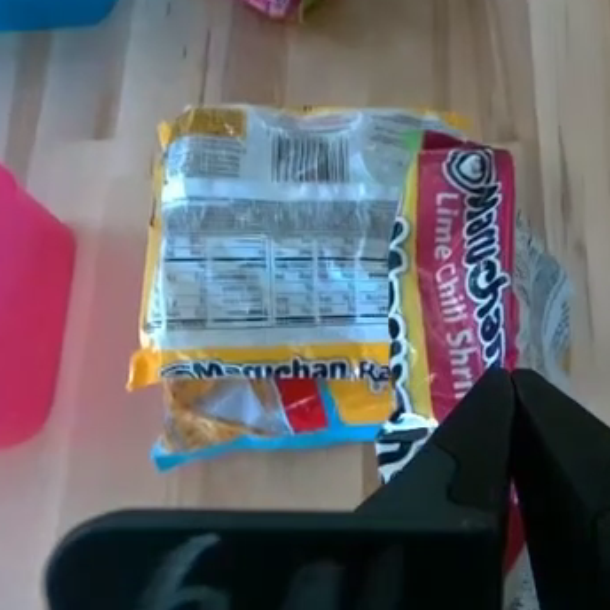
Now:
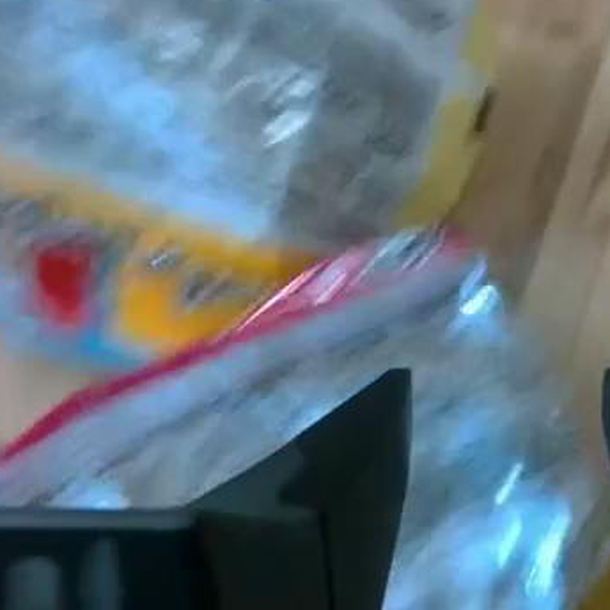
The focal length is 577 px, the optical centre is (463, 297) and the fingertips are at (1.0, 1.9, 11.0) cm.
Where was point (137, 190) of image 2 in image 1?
[340, 335]
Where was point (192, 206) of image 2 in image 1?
[369, 333]
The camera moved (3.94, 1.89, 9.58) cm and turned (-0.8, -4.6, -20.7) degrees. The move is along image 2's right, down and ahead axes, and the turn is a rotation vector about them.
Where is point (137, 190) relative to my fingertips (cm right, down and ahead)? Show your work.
Same point in image 1: (340, 335)
Lens distortion: small
Without the rotation = (340, 335) rotated by (0.8, 4.6, 20.7) degrees = (383, 290)
Shift in x = 383 - 137 = 246 px
Pixels from centre = 383 - 463 = -80 px
Depth = (focal length · move right - pixels from centre · move ahead) / shift = (577 · 3.94 - (-80) · 9.58) / 246 = (2273.38 - (-766.4)) / 246 = 3039.78 / 246 = 12.4 cm
Right of the camera = (x - centre x) · depth / focal length = (137 - 463) · 12.4 / 577 = -7.0 cm
Down from the camera = (y - centre y) · depth / focal length = (190 - 297) · 12.4 / 577 = -2.3 cm
From the fingertips = (right, down, depth) - fingertips = (-7.0, -2.3, 12.4) - (1.0, 1.9, 11.0) = (-8.0, -4.2, 1.4) cm
Between the fingers? no
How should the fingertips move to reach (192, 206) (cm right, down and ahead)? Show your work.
Same point in image 1: (369, 333)
Lens distortion: small
Without the rotation = (369, 333) rotated by (0.8, 4.6, 20.7) degrees = (410, 298)
Shift in x = 410 - 192 = 218 px
Pixels from centre = 410 - 463 = -53 px
Depth = (focal length · move right - pixels from centre · move ahead) / shift = (577 · 3.94 - (-53) · 9.58) / 218 = (2273.38 - (-507.74)) / 218 = 2781.12 / 218 = 12.8 cm
Right of the camera = (x - centre x) · depth / focal length = (192 - 463) · 12.8 / 577 = -6.0 cm
Down from the camera = (y - centre y) · depth / focal length = (206 - 297) · 12.8 / 577 = -2.0 cm
From the fingertips = (right, down, depth) - fingertips = (-6.0, -2.0, 12.8) - (1.0, 1.9, 11.0) = (-7.0, -3.9, 1.8) cm
Between the fingers? no
